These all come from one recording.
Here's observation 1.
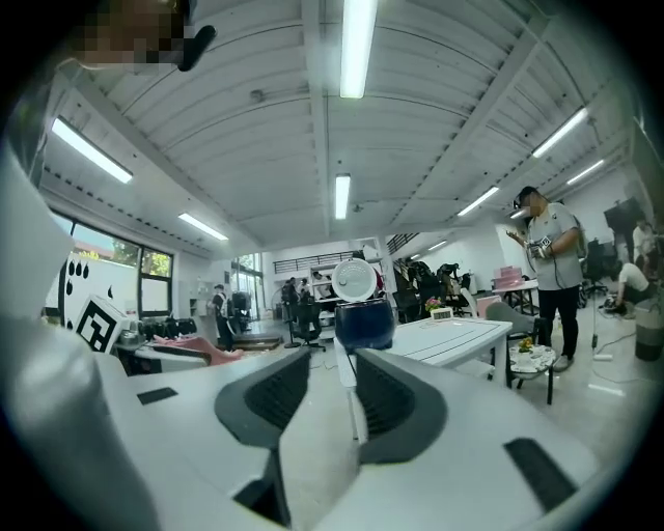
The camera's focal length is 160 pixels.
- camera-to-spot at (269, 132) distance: 4.4 feet
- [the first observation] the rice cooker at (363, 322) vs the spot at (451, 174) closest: The rice cooker at (363, 322)
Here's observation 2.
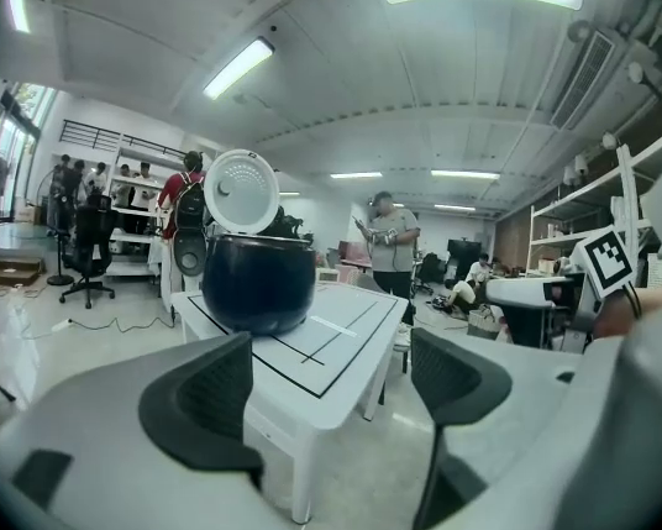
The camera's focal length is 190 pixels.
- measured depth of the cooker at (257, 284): 1.2 feet
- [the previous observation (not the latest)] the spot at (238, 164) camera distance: 5.5 feet
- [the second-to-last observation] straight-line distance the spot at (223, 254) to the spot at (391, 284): 16.5 feet
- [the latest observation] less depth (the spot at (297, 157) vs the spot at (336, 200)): The spot at (297, 157)
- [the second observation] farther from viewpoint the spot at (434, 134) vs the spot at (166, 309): The spot at (434, 134)
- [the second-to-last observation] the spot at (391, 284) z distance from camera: 13.5 feet
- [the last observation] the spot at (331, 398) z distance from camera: 0.9 feet
